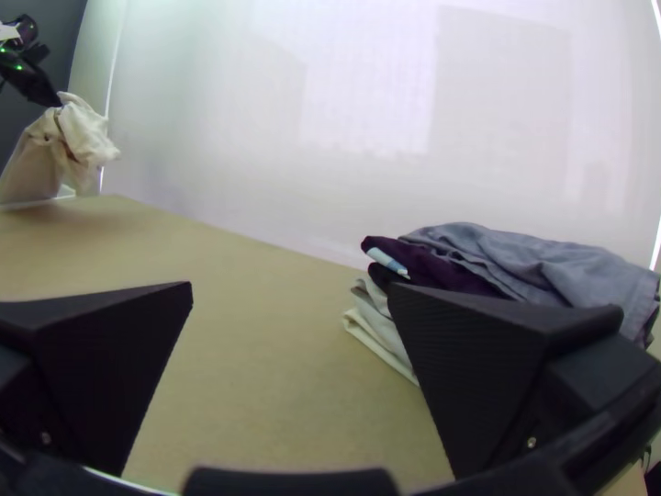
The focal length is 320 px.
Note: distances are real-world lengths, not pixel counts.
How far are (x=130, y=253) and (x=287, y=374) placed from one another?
0.36 m

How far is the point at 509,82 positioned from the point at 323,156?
0.46 metres

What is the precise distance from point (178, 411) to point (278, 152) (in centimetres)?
64.8

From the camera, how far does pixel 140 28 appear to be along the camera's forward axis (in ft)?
2.70

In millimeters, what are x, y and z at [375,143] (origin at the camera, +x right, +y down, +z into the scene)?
(100, -223, 656)

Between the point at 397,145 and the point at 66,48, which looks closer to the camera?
the point at 397,145

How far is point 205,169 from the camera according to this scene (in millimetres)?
831

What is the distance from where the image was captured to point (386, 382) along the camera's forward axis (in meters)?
0.30

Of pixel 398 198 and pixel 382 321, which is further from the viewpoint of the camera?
pixel 398 198

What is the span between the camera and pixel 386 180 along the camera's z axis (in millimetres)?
666

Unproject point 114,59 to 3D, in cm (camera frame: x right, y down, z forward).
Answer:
(-89.1, -77.3, 90.8)

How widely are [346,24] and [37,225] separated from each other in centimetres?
84.1

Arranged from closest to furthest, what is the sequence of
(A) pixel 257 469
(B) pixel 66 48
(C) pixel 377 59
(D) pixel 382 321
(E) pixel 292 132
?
1. (A) pixel 257 469
2. (D) pixel 382 321
3. (C) pixel 377 59
4. (E) pixel 292 132
5. (B) pixel 66 48

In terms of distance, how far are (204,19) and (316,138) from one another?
56.1 centimetres

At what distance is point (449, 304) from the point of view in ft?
0.24

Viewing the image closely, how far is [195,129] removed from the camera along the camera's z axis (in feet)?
2.68

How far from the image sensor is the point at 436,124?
601 mm

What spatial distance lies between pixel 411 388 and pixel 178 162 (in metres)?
0.89

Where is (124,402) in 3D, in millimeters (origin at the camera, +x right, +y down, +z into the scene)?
(-50, 42, 60)

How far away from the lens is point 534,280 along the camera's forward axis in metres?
0.22

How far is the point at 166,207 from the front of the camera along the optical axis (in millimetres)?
922

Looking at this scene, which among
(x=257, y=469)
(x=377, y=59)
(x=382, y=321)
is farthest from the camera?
(x=377, y=59)

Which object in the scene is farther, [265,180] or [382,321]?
[265,180]
